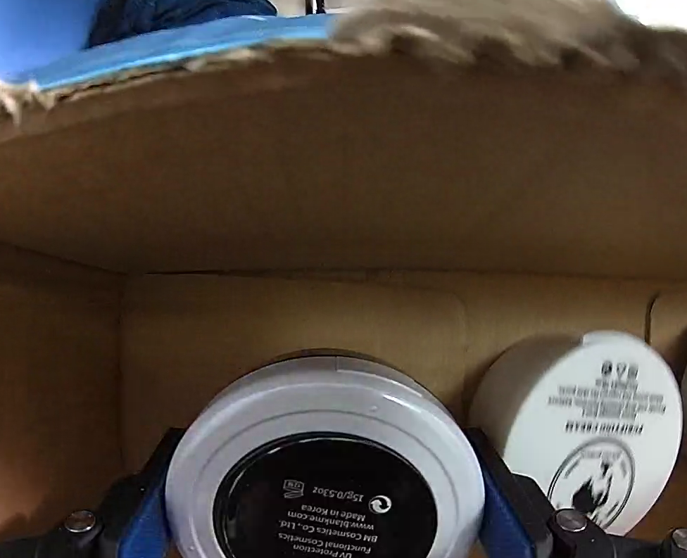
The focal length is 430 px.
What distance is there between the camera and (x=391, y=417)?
82 mm

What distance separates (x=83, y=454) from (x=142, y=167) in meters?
0.096

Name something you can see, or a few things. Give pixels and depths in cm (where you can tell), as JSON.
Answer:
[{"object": "cardboard box", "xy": [249, 177]}, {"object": "black label", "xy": [323, 498], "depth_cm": 8.1}]

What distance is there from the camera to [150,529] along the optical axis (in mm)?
75

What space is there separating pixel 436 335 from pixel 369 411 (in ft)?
0.188

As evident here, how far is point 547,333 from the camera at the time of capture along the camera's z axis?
0.131m

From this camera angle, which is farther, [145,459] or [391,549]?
[145,459]

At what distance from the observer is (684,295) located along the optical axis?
13.0 centimetres

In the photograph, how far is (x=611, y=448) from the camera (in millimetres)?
97

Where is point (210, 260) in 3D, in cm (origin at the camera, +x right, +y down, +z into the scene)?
(-3.9, -0.6, 12.1)

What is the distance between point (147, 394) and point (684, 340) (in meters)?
0.202

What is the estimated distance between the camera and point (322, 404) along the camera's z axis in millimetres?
81

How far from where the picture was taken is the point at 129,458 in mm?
129

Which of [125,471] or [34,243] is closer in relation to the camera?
[34,243]

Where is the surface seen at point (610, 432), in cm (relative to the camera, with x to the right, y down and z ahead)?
(7.5, 4.0, 9.7)

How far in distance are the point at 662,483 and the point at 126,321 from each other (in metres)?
0.186

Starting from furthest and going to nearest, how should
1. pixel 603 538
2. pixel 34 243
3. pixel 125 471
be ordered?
pixel 125 471 > pixel 34 243 > pixel 603 538

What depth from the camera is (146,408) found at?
0.431 ft
